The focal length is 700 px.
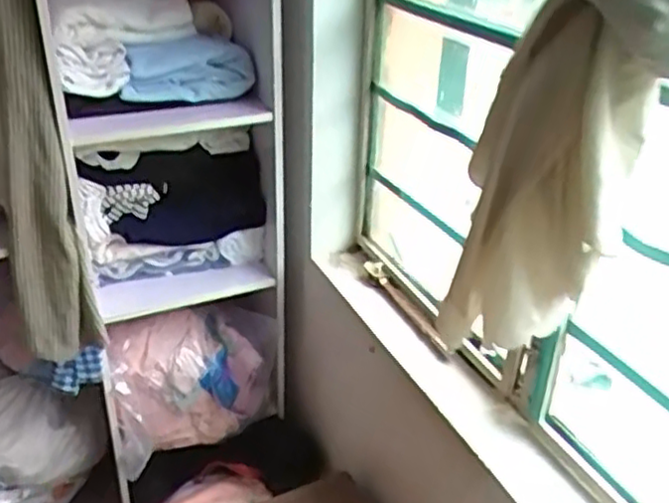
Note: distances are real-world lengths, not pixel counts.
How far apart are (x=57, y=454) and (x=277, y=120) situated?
0.857 metres

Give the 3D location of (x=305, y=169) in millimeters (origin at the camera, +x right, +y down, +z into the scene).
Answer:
(-58, -162, 1383)

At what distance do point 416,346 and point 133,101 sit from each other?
0.681m

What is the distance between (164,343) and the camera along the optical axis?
4.967 feet

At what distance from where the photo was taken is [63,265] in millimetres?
1241

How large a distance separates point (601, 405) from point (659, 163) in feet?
1.845

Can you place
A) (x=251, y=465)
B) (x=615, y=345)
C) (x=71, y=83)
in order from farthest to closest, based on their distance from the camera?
(x=251, y=465)
(x=71, y=83)
(x=615, y=345)

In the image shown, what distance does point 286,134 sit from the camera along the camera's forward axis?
137.7cm

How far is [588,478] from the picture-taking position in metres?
0.941

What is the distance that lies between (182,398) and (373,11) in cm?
88.1

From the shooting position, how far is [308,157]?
1.376 m

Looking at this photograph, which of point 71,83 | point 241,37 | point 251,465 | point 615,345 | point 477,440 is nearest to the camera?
point 615,345

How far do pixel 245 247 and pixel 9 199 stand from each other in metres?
0.480

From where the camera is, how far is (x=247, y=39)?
4.518 feet

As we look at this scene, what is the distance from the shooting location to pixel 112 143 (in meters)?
1.314

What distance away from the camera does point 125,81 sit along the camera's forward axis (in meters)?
1.274

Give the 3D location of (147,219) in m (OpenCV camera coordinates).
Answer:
(-0.379, -0.065, 1.416)

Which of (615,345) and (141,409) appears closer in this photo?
(615,345)

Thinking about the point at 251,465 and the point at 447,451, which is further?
the point at 251,465

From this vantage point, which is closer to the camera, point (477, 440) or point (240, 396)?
point (477, 440)

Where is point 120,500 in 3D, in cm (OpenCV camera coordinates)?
(-50.9, 59.2, 166.3)

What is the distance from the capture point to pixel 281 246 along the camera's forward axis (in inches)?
58.79

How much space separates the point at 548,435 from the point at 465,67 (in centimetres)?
65.1
